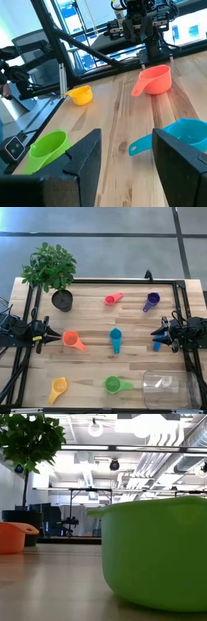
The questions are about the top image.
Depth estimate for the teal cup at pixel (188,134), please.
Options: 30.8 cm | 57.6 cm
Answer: 30.8 cm
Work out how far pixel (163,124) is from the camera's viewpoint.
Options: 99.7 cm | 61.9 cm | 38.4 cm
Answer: 38.4 cm
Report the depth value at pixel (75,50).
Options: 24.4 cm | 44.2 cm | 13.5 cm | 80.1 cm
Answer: 80.1 cm
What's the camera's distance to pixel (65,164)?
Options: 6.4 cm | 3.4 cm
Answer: 6.4 cm
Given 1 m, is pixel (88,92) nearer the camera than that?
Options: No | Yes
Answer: Yes
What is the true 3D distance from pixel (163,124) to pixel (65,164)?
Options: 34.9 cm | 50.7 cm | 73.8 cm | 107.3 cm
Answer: 34.9 cm
